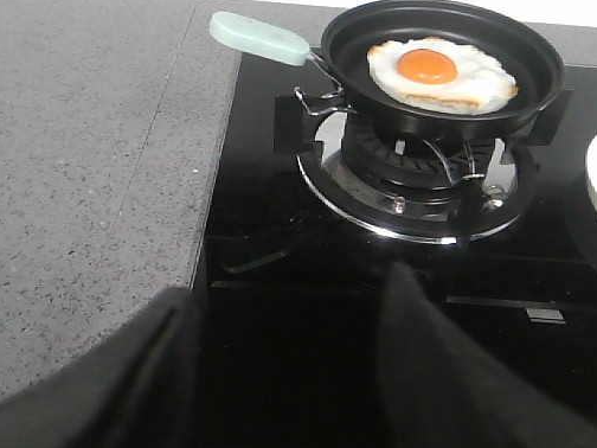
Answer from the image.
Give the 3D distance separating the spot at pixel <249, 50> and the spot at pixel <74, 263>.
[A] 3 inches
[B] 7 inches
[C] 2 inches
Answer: [B]
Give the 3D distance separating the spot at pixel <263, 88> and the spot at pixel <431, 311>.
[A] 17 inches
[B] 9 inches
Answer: [A]
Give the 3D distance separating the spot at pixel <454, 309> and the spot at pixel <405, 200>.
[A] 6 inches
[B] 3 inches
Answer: [B]
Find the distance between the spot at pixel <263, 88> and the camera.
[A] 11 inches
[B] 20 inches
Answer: [B]
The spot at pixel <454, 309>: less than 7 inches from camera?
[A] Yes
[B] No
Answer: [B]
